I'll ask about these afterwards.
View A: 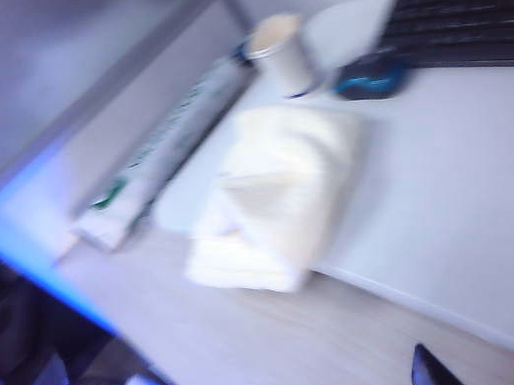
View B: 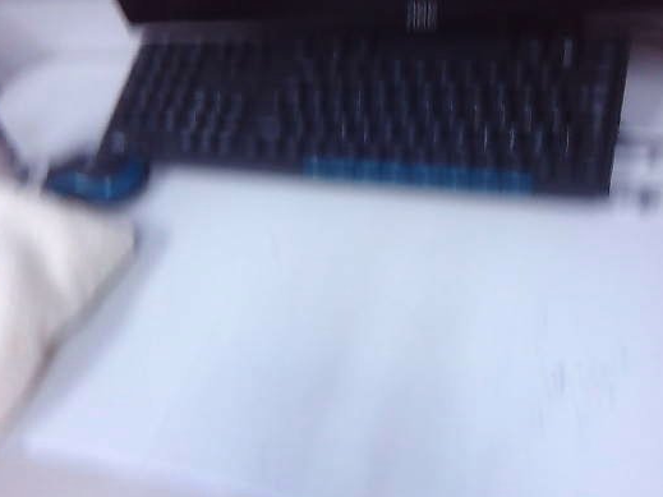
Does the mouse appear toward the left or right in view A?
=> Right
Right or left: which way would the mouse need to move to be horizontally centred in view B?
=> Right
